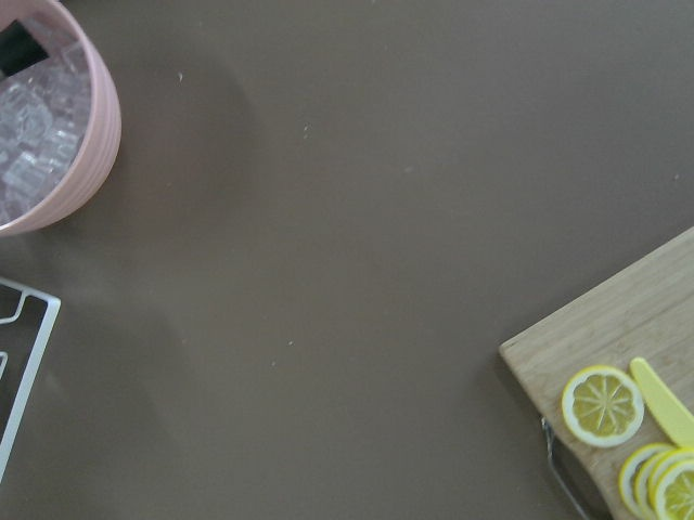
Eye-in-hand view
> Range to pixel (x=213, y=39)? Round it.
Roughly 44 centimeters.
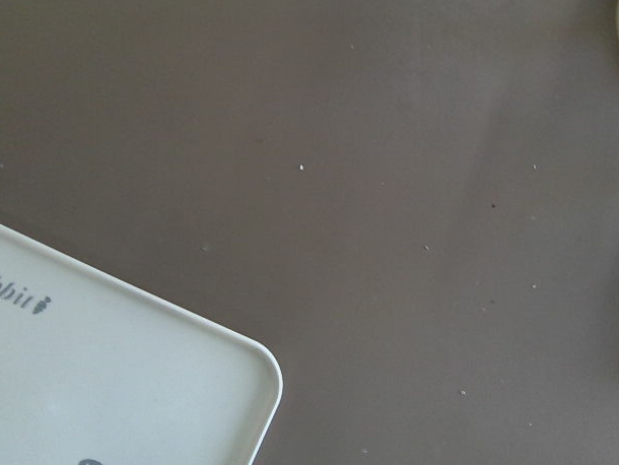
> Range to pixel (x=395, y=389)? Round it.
Roughly 35 centimeters.
